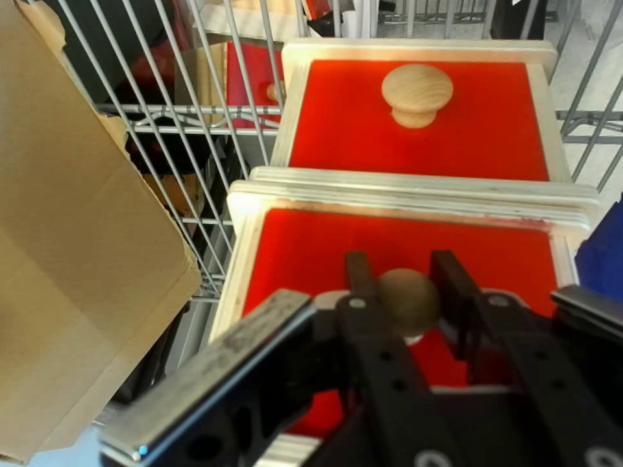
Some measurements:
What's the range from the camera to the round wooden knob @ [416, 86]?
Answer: about 22.2 centimeters
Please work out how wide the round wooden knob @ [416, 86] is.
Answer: about 3.0 centimeters
